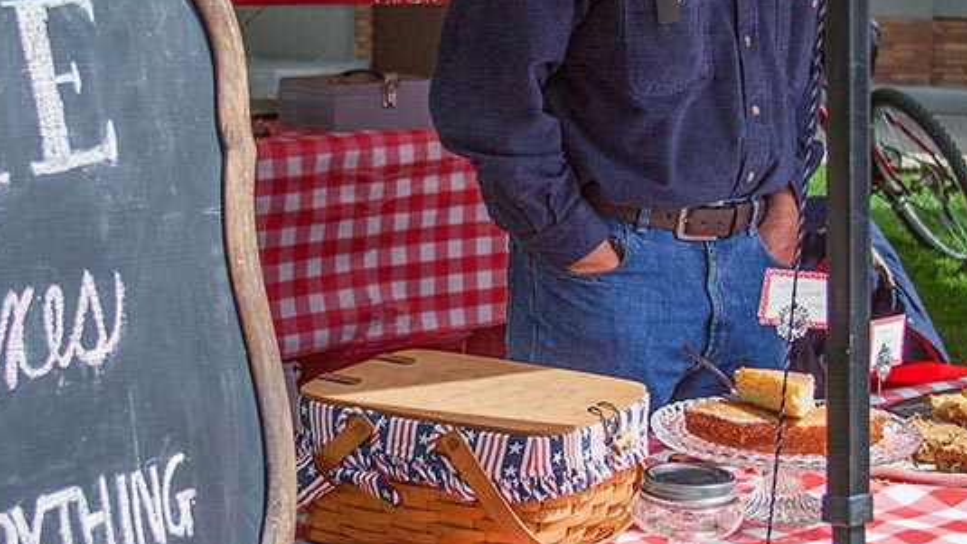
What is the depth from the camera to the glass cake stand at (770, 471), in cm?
262.1
